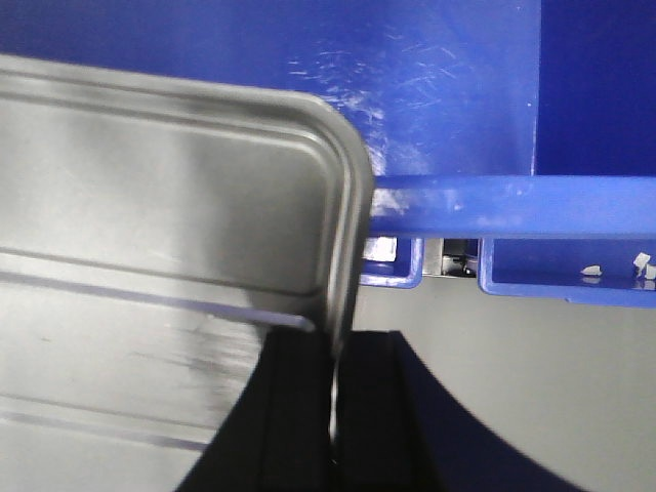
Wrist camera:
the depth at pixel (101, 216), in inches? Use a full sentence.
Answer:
Pixel (101, 216) has a depth from the camera of 4.9 in.
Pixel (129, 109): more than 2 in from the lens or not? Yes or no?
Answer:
Yes.
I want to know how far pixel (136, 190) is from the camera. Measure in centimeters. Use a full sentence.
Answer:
Pixel (136, 190) lies at roughly 12.1 cm from the camera.
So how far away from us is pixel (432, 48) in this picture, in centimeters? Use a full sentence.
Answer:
The distance between the lens and pixel (432, 48) is 30.2 cm.
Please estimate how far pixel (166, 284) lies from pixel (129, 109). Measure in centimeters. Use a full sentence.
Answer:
The actual distance between pixel (166, 284) and pixel (129, 109) is close to 4.2 cm.
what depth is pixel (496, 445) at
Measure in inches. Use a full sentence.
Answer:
Pixel (496, 445) has a depth from the camera of 2.8 in.
